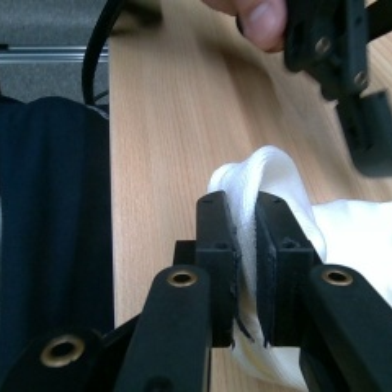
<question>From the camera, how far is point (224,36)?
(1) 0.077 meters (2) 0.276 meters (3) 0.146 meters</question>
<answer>2</answer>
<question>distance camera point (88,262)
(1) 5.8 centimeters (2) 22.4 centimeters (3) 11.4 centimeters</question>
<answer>2</answer>
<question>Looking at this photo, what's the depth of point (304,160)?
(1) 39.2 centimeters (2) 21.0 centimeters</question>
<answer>2</answer>
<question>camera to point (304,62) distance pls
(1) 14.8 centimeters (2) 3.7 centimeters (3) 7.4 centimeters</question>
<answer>1</answer>
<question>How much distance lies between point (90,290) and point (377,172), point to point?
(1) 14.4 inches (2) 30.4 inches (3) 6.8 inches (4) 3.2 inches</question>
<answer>3</answer>
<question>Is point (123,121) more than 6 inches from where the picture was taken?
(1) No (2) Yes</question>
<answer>2</answer>
